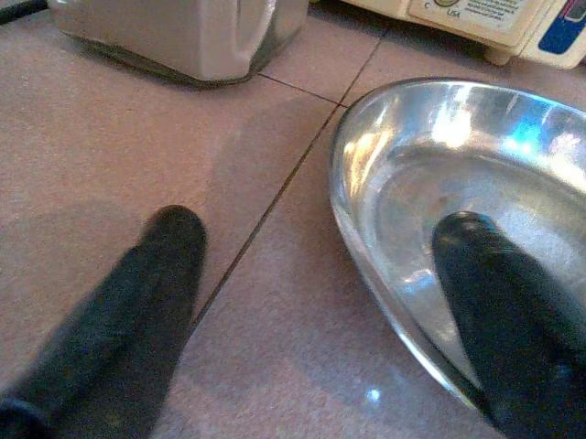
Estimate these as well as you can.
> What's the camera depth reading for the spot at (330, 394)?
4.0 in
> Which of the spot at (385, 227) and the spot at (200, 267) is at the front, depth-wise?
The spot at (200, 267)
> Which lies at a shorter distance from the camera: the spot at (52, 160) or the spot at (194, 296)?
The spot at (194, 296)
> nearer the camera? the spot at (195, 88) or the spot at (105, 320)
The spot at (105, 320)
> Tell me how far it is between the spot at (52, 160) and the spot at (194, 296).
3.9 in
